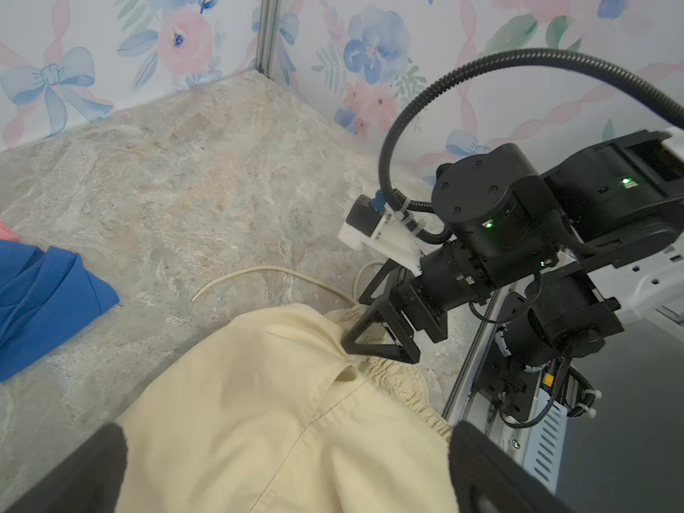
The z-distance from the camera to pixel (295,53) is 821 mm.
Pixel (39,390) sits 301 mm from the camera.
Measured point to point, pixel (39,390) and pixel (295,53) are 824 mm apart.
